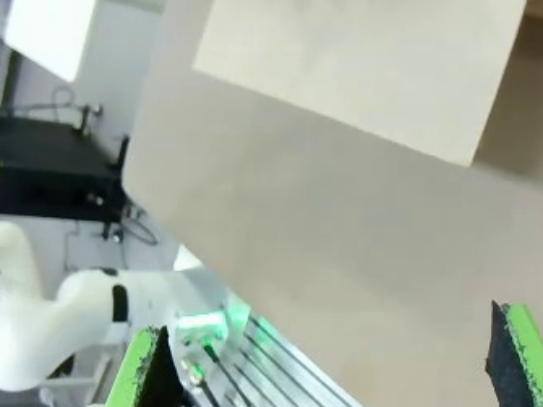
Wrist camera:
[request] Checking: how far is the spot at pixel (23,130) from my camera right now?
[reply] 124.3in
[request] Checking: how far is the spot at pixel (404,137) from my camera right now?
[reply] 14.4in
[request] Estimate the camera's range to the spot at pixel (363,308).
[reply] 20.9in
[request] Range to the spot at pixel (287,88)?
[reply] 18.6in
